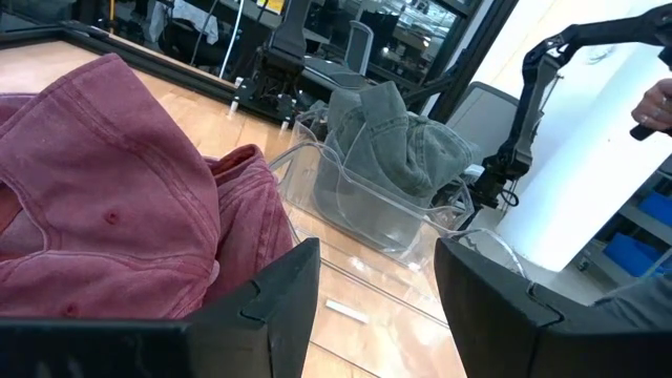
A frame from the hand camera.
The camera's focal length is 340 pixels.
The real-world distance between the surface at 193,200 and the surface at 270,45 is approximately 52.6 cm.
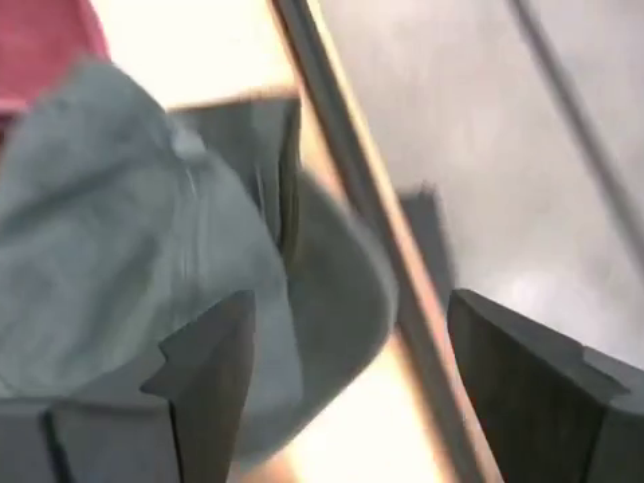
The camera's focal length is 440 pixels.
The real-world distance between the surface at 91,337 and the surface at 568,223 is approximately 163.4 cm.
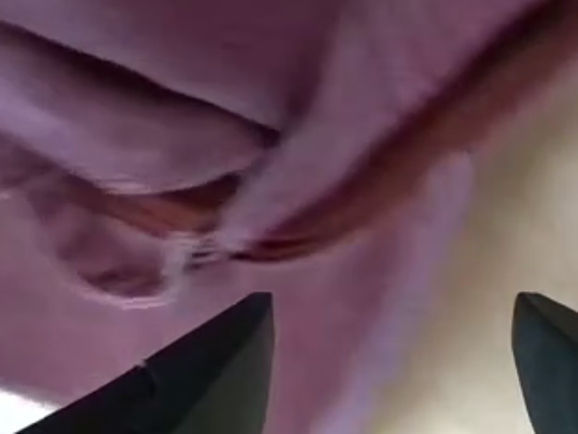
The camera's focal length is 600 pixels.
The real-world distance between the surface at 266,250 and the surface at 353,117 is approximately 4.5 cm.
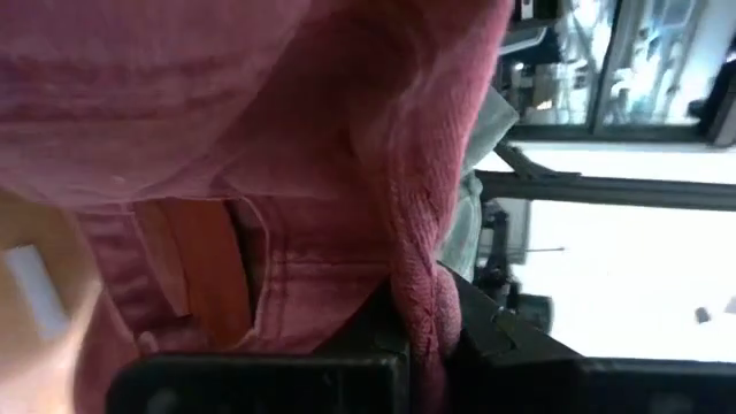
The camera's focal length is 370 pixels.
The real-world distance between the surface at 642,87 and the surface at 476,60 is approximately 356.3 cm.
